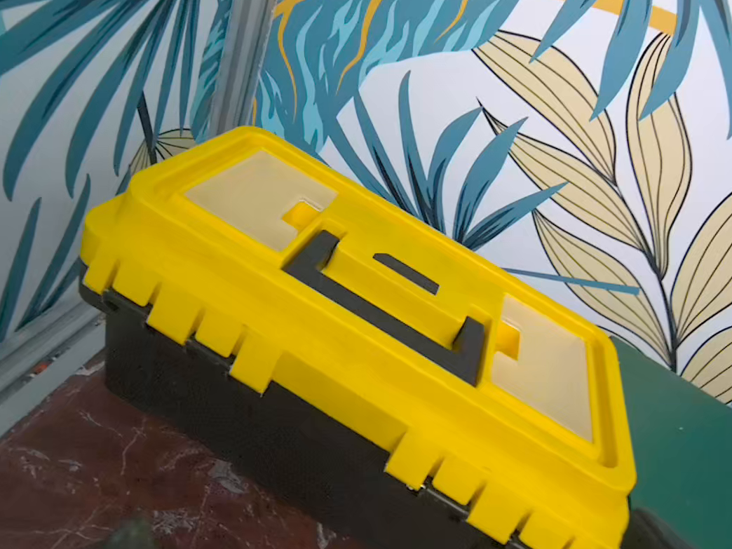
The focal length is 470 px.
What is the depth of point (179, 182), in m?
0.293
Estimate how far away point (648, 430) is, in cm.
40.6
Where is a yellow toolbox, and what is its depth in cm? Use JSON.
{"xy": [386, 379], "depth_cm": 26.2}
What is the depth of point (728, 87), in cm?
44.8
